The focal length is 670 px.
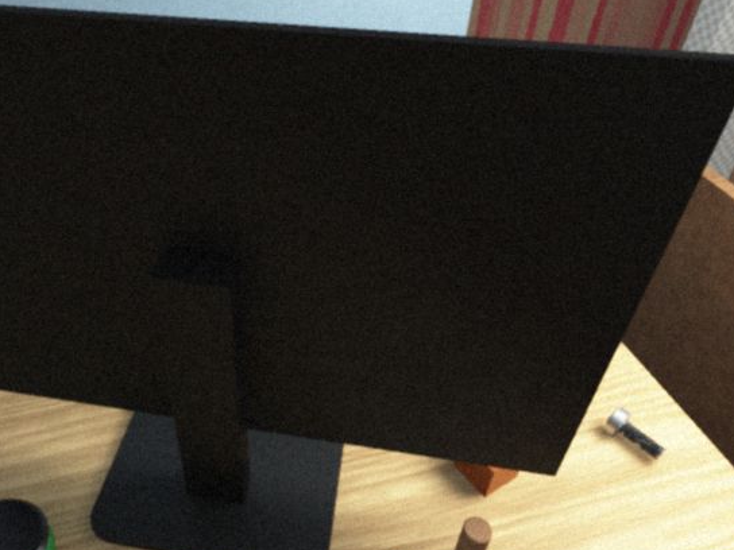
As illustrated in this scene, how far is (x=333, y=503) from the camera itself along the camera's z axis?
621mm

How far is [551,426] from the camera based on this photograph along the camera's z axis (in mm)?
534

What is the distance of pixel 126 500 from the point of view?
0.598 m

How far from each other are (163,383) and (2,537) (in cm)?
19.1

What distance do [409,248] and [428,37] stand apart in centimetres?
13.4

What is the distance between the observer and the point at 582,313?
45.7cm

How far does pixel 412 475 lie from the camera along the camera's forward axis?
665 mm

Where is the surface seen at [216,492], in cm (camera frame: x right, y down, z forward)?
(-13.8, 19.9, 60.1)

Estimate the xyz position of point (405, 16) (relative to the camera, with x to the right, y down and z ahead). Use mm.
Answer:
(52, -373, 993)

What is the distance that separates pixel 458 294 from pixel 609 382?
0.399 m

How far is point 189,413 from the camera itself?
0.527 meters

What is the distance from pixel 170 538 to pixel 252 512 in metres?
0.076

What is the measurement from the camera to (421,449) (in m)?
0.570

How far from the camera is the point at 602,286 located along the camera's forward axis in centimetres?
44.1

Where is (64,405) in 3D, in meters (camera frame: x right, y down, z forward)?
(-0.323, 0.139, 0.682)

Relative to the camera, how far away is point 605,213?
1.333 feet
